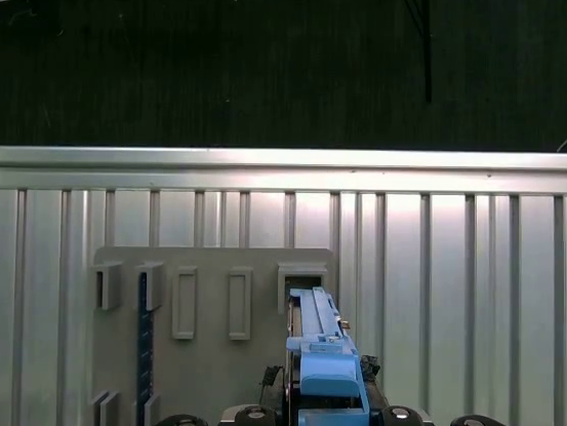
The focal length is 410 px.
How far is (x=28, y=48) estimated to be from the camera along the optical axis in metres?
1.187

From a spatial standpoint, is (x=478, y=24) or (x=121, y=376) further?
(x=478, y=24)

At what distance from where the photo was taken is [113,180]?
14.16 inches

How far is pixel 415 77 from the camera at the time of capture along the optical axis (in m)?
1.153

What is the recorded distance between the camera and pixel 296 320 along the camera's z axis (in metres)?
0.208

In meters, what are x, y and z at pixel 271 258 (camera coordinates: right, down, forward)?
(-0.010, 0.038, 0.348)

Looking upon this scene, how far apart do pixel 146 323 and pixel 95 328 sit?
1.96 inches

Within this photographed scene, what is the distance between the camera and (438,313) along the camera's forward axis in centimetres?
35.1

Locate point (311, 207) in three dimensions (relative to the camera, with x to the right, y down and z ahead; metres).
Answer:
(0.024, -0.005, 0.356)

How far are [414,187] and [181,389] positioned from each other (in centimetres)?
26.7

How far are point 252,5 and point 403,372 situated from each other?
1.115m

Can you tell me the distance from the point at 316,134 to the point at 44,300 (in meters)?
0.898

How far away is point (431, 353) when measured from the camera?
350 mm

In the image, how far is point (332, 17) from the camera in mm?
1162

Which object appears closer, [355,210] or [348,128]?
[355,210]

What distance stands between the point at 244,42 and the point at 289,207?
0.946m

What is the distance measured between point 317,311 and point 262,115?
100.8cm

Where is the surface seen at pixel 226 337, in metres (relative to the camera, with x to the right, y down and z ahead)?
(-0.048, 0.105, 0.344)

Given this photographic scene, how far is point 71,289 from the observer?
1.172ft

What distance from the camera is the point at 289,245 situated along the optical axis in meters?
0.356

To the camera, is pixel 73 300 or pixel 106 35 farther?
pixel 106 35
